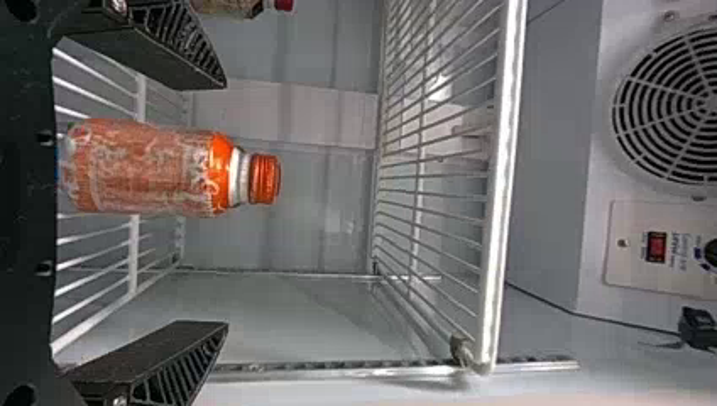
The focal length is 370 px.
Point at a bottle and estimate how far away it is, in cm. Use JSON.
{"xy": [137, 168], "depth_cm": 23.4}
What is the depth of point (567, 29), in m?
0.464
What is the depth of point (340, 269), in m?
0.590
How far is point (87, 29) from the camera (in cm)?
11.7
